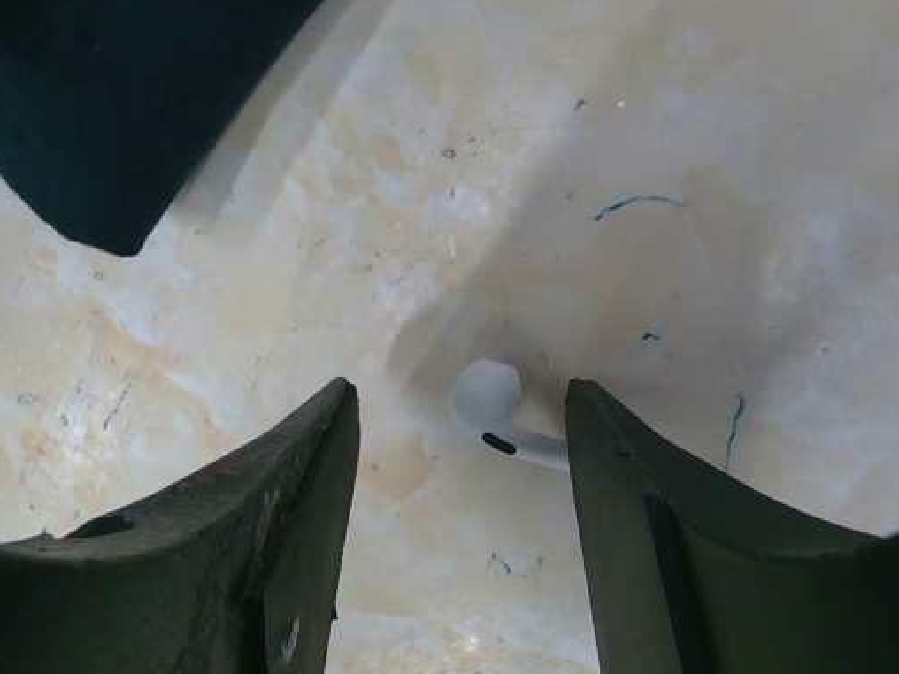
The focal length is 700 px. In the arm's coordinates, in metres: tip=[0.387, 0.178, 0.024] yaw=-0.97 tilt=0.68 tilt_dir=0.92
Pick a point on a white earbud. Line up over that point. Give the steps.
White earbud: pixel (491, 404)
Going straight down, the gripper lands at: (472, 384)
Offset right in the image ≈ 0.004 m
Offset up in the image ≈ -0.004 m
Image right, in the arm's axes = (cos(yaw), sin(yaw)) = (cos(-0.97), sin(-0.97)) = (0.565, -0.825)
Image up, in the arm's axes = (-sin(yaw), cos(yaw)) = (0.825, 0.565)
Move = offset right × image right + offset up × image up = 0.004 × (0.565, -0.825) + (-0.004) × (0.825, 0.565) = (-0.001, -0.006) m
Goal = tip + move = (0.387, 0.178) + (-0.001, -0.006) = (0.386, 0.172) m
Distance to move = √((-0.001)² + (-0.006)²) = 0.006 m
Lined up already (within 0.02 m)? 0.006 < 0.02, so yes
